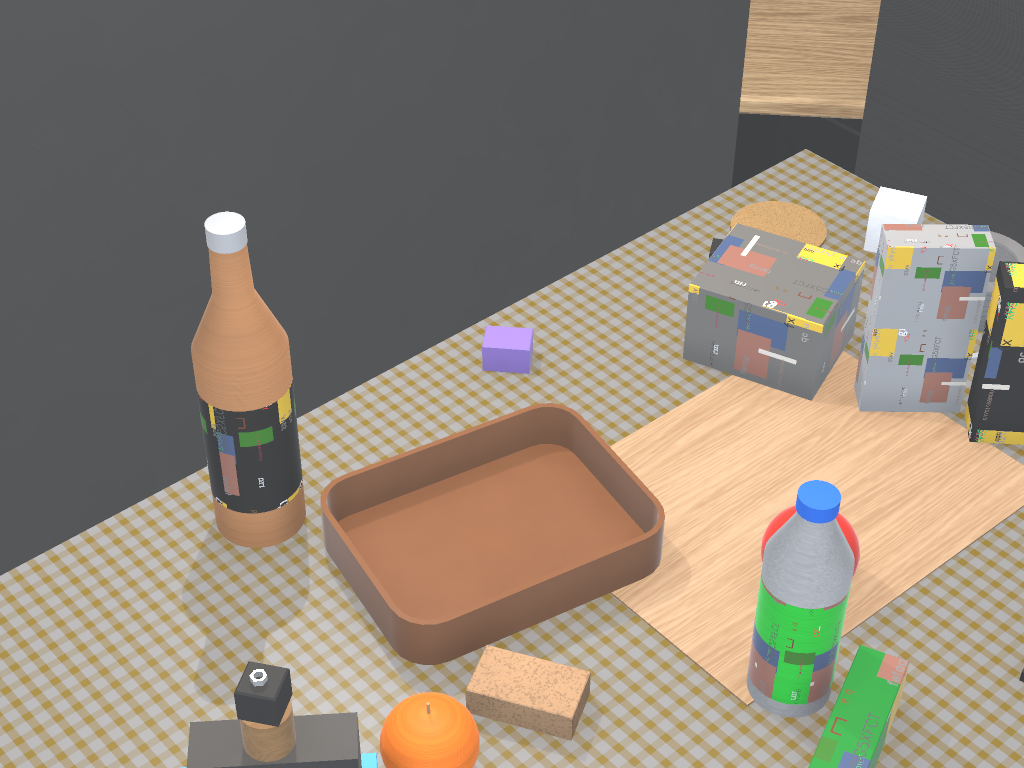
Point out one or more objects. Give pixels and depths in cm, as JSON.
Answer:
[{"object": "tray", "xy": [490, 531], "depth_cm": 145.2}, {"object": "bottle", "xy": [246, 399], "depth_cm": 134.0}]

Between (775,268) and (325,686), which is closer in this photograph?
(325,686)

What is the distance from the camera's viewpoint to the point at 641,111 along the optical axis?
187.3 cm

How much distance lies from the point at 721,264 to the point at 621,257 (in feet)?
0.600

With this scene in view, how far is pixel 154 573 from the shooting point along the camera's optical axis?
4.660 ft

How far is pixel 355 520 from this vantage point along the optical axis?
4.794ft

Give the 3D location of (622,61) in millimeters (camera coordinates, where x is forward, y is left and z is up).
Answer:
(1809, -115, 337)

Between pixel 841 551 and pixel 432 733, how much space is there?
31.4 cm

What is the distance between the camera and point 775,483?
150.3 centimetres

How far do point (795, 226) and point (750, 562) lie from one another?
0.493m

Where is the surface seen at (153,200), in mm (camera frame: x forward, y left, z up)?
(1477, 306, 156)

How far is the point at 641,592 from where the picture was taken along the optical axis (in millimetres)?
1403

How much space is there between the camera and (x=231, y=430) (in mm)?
1360

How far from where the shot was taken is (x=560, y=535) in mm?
1449

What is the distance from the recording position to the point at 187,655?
4.438 feet

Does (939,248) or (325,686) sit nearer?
(325,686)

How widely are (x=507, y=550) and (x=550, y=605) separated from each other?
0.081 m
